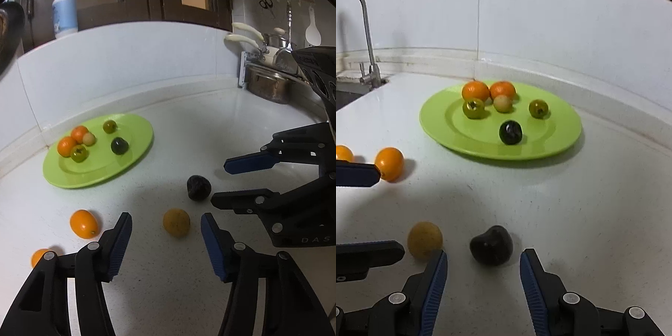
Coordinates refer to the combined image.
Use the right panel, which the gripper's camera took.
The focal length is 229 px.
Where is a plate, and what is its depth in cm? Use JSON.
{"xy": [558, 146], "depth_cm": 24.1}
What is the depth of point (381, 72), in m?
0.494
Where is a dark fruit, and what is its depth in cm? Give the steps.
Position in the image: (491, 245)
Endpoints: (474, 258), (511, 237)
Size in the image = √((511 − 474)² + (258 − 237)²) = 43 px
True size ≈ 3.0 cm
Distance = focal length × true size / size in the image = 229 × 3.0 / 43 = 16.0 cm
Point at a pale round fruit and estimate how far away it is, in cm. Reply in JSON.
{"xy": [503, 103], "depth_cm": 30.2}
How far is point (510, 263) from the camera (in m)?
0.169
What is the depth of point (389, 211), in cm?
19.9
